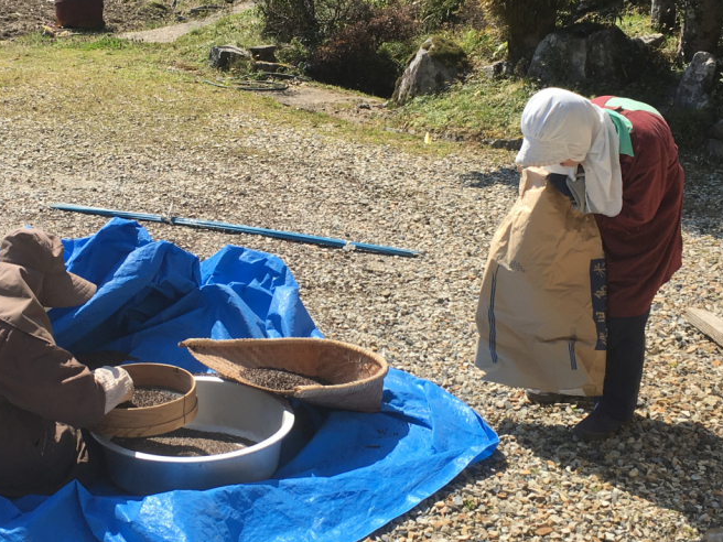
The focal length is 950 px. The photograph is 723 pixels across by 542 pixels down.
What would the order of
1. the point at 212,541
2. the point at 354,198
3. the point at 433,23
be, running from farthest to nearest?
the point at 433,23, the point at 354,198, the point at 212,541

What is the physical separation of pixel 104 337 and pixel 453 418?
1893 mm

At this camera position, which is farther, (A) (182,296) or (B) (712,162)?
(B) (712,162)

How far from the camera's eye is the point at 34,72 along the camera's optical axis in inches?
503

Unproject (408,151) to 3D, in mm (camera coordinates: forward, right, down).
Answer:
(9555, 464, -1205)

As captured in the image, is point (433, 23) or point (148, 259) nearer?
point (148, 259)

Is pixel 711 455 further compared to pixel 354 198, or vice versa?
pixel 354 198

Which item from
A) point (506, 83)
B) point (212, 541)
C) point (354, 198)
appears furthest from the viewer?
point (506, 83)

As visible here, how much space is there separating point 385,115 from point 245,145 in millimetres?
2279

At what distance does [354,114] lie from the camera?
37.4ft

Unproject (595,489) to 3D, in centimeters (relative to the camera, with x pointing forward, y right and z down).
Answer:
(400, 96, 90)

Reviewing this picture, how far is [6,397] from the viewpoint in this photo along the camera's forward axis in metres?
3.43

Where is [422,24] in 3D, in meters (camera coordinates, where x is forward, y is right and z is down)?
(13.28, 0.85, -3.46)

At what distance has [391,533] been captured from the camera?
146 inches

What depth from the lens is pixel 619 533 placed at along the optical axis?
3.71 m

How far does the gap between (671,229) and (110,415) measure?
2.50m

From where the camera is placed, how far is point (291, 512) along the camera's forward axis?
3.71 m

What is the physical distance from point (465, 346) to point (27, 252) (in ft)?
8.33

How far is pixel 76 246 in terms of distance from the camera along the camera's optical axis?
512cm

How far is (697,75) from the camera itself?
9.18m

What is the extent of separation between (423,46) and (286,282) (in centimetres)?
671

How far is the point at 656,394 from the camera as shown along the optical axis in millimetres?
4808

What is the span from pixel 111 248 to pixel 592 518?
114 inches
